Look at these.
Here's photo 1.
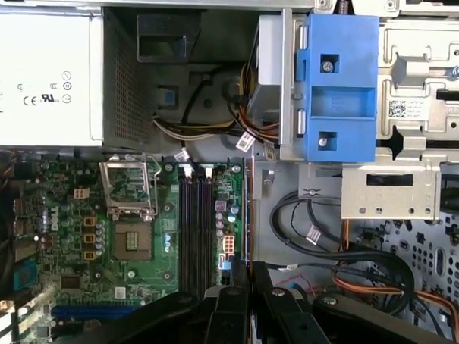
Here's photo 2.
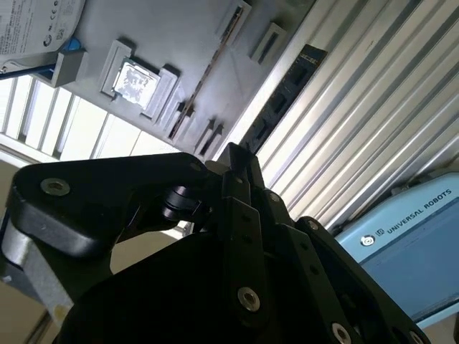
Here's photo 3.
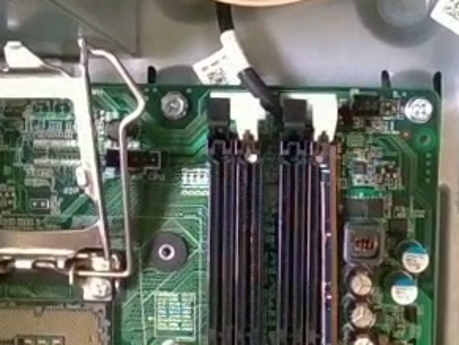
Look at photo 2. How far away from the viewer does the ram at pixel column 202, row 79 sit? 280 mm
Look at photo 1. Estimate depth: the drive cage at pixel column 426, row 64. 172 mm
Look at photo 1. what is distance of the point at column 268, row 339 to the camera 104 mm
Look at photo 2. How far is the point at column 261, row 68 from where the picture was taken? 275 mm
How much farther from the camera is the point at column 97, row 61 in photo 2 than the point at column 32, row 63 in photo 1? 95 mm
